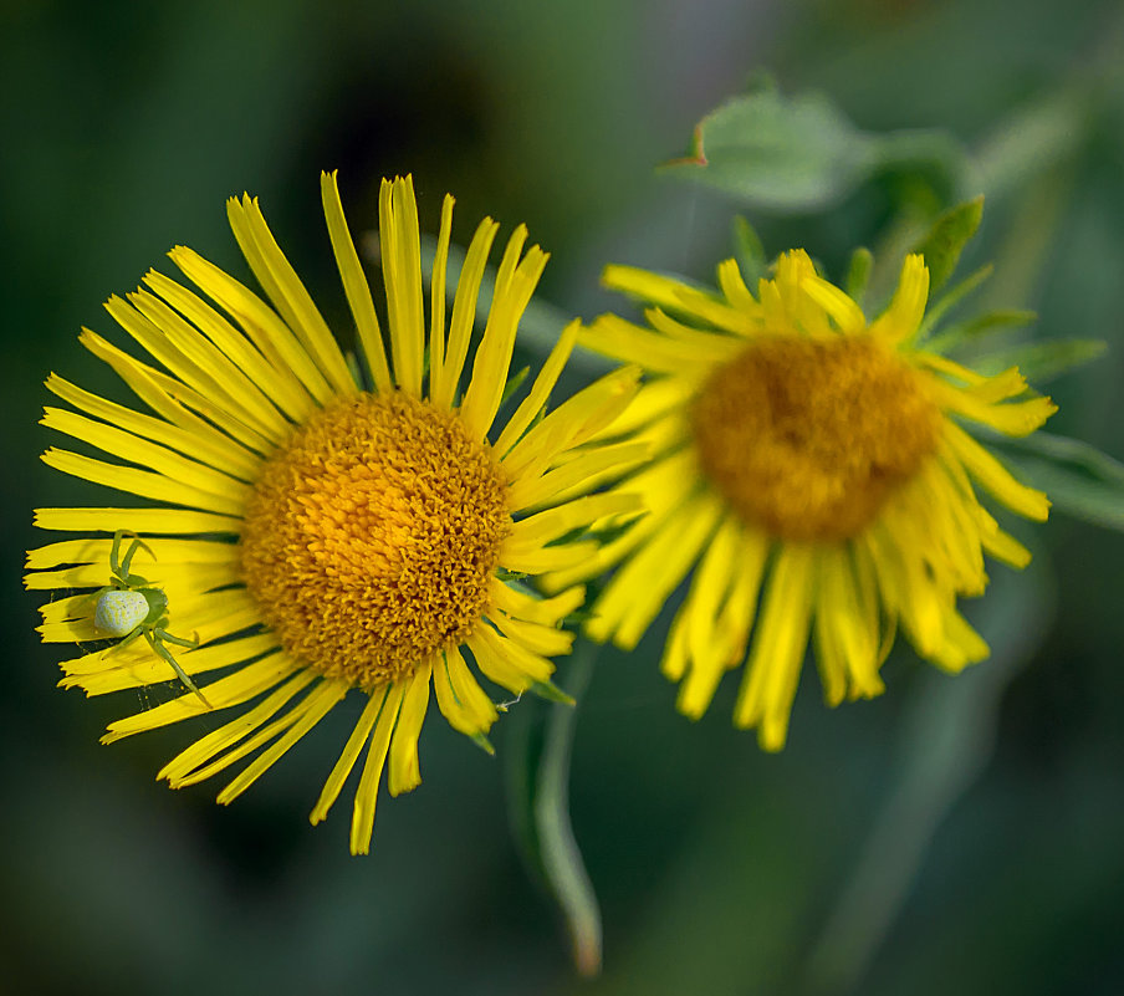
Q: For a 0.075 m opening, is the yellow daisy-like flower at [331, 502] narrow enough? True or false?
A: True.
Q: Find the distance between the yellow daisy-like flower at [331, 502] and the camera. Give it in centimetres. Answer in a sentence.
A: The depth of the yellow daisy-like flower at [331, 502] is 9.1 cm.
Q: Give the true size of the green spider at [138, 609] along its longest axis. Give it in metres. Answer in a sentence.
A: Based on the photo, the length of the green spider at [138, 609] is estimated at 0.011 m.
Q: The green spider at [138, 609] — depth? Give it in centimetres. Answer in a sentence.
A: From the lens, the green spider at [138, 609] is about 8.9 cm away.
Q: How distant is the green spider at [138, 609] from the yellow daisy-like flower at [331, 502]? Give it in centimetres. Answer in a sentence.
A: A straight line from the yellow daisy-like flower at [331, 502] to the green spider at [138, 609] would be 1.2 cm long.
